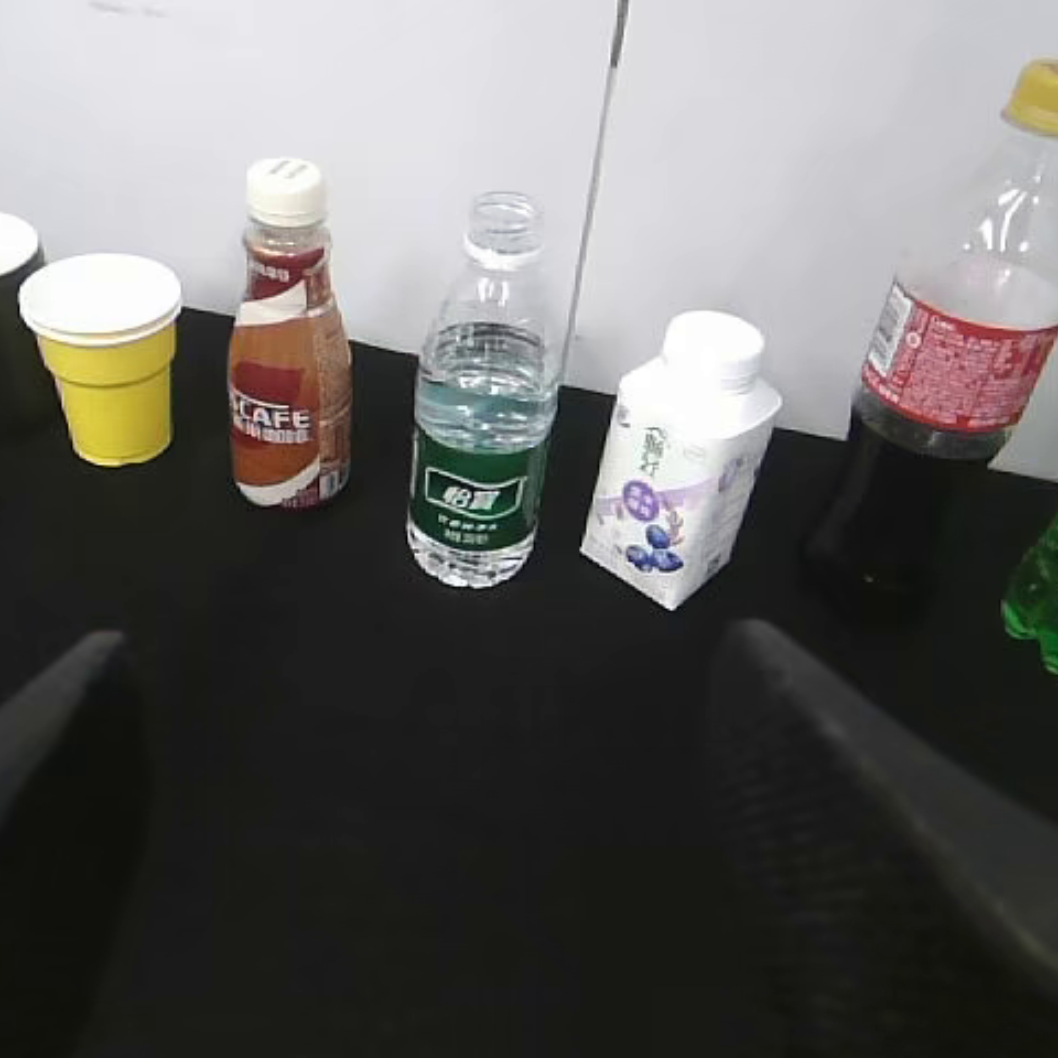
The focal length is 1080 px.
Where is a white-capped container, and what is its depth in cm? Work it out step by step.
Position in the image: (691, 424)
Edges: (637, 586), (726, 314)
Size in the image = sqrt((726 - 637)**2 + (586 - 314)**2) = 286 px
Physical size ~ 12.1 cm
Depth = focal length * physical size / size in the image = 1080 * 12.1 / 286 = 45.7 cm
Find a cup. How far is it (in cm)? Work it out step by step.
Position in the image: (102, 309)
Edges: (101, 254), (101, 463)
Size in the image = 463 - 254 = 209 px
Physical size ~ 10.0 cm
Depth = focal length * physical size / size in the image = 1080 * 10.0 / 209 = 51.7 cm
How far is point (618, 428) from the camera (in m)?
0.45
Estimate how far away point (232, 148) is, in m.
0.60
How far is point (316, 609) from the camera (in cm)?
45.3
